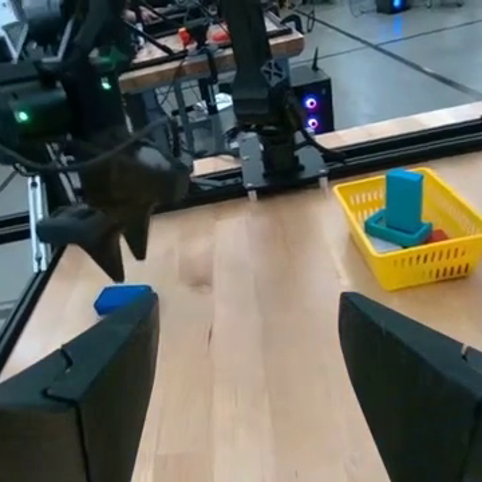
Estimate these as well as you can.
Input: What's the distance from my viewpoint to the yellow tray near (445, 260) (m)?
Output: 0.407m
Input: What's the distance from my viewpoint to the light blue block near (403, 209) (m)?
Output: 0.450m
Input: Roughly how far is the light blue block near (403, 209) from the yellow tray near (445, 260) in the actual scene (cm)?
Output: 7.0cm
